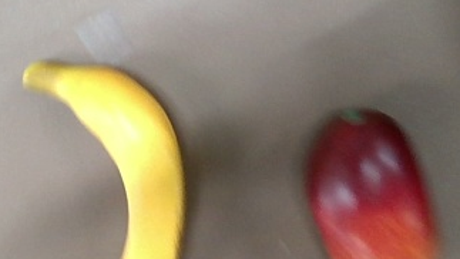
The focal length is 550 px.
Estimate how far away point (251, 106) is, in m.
0.328
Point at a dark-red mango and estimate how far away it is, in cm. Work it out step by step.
Pixel: (375, 211)
Edge pixels: (317, 232), (429, 195)
Size in the image = √((429 - 317)² + (232 - 195)²) = 118 px
Actual size ≈ 6.2 cm
Depth = focal length · actual size / size in the image = 550 · 6.2 / 118 = 28.9 cm
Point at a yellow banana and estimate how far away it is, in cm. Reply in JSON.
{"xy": [141, 197], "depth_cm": 31.4}
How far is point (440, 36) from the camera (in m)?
0.314
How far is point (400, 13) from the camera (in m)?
0.311
